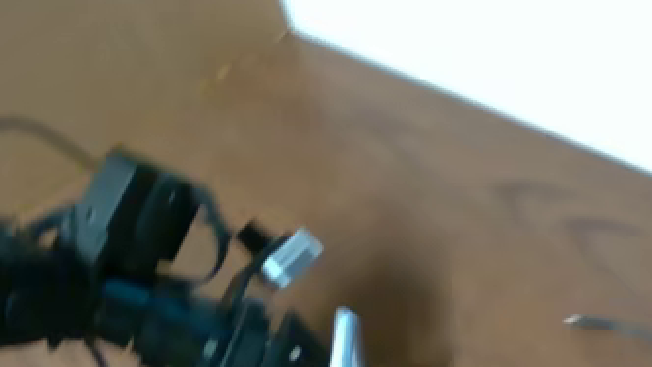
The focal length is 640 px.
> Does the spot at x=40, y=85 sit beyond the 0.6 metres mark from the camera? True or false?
True
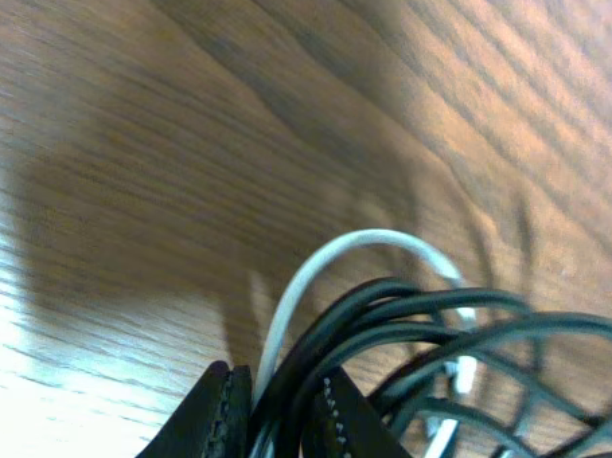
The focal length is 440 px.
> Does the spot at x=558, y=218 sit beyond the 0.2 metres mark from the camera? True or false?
False
